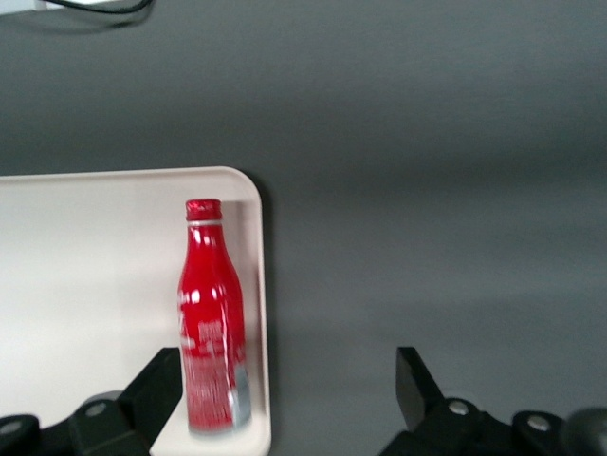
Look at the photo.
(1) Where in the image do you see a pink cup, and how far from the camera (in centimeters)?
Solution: pink cup not visible
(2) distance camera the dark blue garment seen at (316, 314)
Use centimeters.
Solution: not in view
